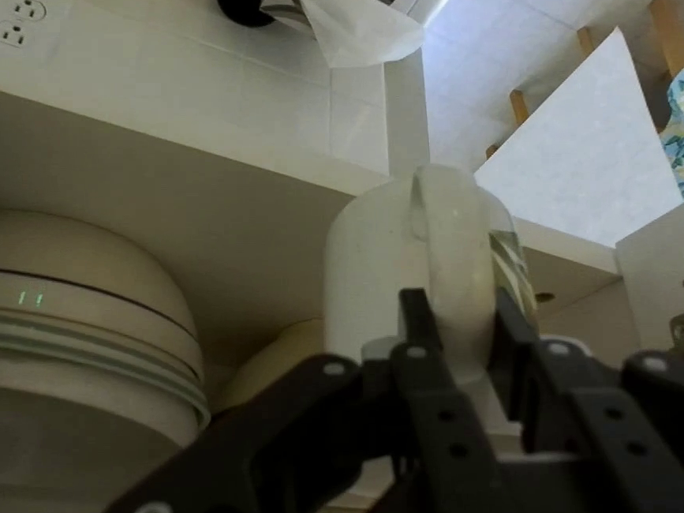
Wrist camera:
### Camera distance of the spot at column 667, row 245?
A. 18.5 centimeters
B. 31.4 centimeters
B

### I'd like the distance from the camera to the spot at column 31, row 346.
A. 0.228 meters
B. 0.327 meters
A

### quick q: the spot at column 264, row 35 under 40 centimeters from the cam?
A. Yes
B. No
B

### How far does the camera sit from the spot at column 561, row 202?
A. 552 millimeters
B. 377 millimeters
A

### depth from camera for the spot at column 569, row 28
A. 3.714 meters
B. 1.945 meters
B

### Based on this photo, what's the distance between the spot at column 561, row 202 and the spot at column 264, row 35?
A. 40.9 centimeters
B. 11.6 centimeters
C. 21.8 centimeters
A

